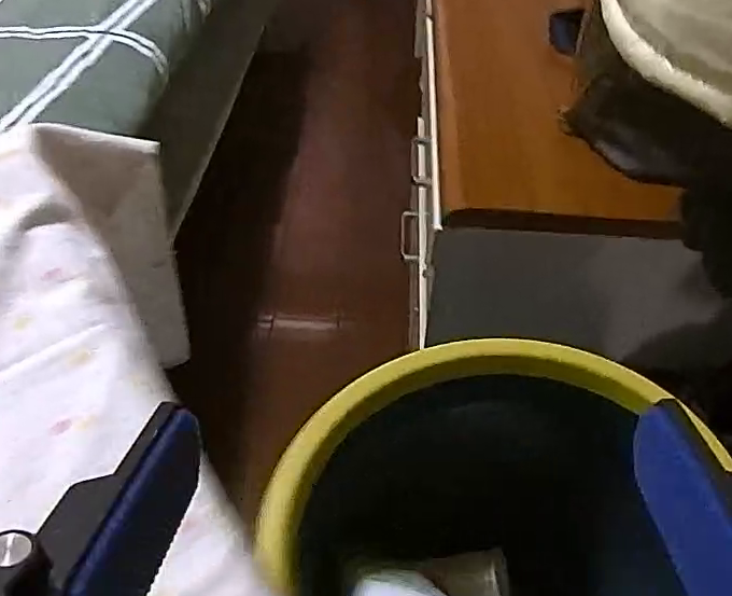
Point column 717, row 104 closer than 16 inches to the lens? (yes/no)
Yes
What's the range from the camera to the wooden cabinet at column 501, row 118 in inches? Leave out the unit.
29.1
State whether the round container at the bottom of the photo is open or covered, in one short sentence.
The round container is open.
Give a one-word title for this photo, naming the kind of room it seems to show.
Bedroom
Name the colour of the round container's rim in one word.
Yellow
